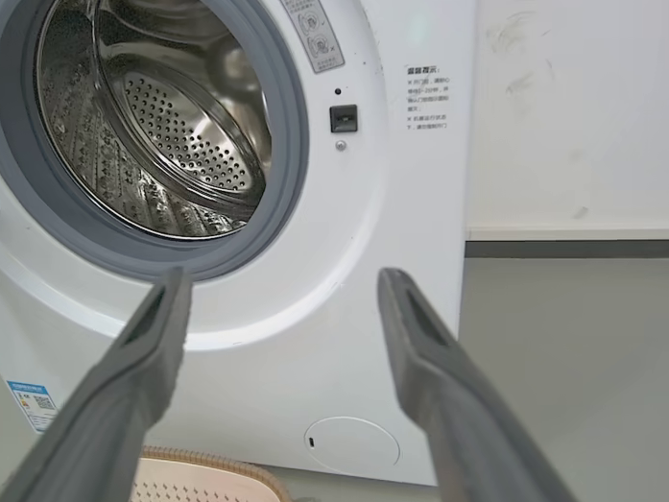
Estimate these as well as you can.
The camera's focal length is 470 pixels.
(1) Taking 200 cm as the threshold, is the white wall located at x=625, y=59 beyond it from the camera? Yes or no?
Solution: No
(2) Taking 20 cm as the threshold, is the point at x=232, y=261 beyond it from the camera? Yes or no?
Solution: Yes
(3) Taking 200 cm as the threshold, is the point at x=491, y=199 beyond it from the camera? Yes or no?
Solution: No
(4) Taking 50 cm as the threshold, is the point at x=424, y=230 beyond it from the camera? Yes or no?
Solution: No
